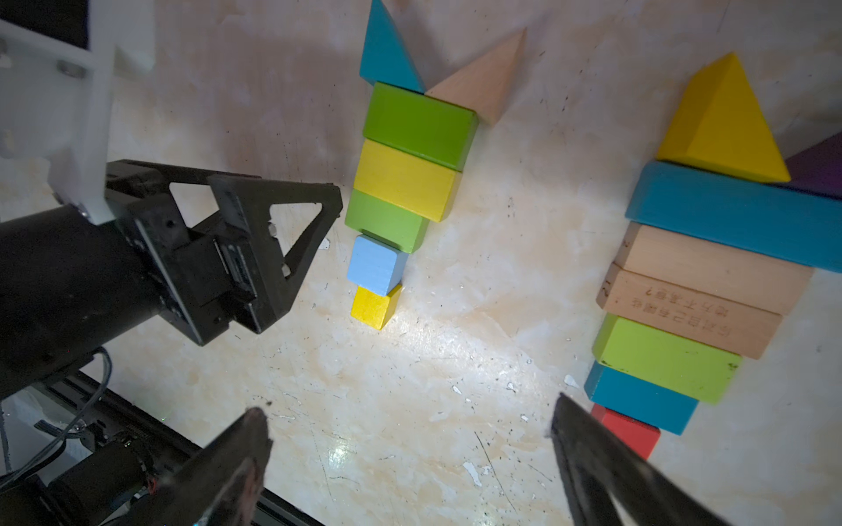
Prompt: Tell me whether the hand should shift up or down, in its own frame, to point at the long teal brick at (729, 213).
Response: Up.

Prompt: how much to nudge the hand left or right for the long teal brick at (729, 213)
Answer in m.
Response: 0.157 m to the right.

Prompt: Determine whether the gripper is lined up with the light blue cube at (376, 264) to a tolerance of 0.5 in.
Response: Nope.

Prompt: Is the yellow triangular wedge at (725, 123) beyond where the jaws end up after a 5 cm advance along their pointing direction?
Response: Yep.

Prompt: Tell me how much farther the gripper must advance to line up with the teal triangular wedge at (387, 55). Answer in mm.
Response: ~135 mm.

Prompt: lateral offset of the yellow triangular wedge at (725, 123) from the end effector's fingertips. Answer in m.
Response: 0.139 m to the right.

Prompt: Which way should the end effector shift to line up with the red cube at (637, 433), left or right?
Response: Right.

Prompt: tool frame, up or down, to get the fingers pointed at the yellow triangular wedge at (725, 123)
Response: Up.

